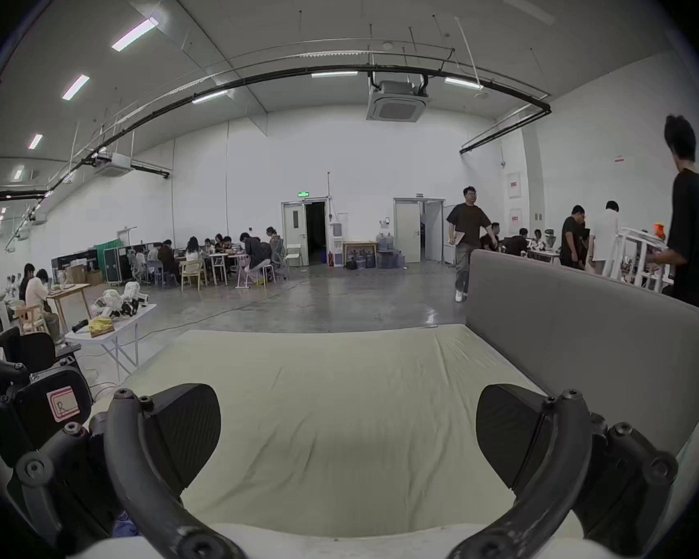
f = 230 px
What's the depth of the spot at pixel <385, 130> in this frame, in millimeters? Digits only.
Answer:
6213
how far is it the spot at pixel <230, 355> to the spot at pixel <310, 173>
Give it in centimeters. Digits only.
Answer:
650.7
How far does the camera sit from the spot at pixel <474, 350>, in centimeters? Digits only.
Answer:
108.9
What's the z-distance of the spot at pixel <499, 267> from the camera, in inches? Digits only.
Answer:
40.5
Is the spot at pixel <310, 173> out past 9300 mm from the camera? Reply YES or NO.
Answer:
NO
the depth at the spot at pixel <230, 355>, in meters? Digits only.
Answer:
1.134
